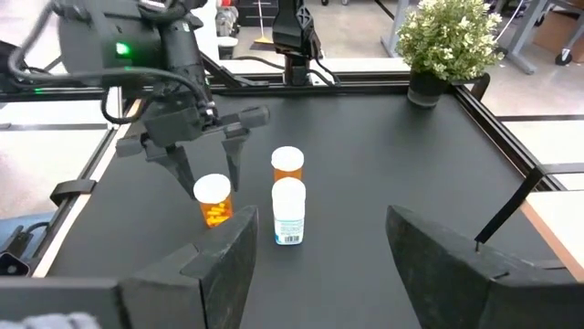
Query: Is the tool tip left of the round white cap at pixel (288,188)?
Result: No
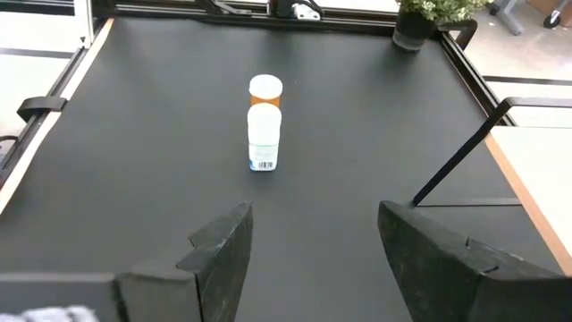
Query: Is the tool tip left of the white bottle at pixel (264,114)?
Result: No
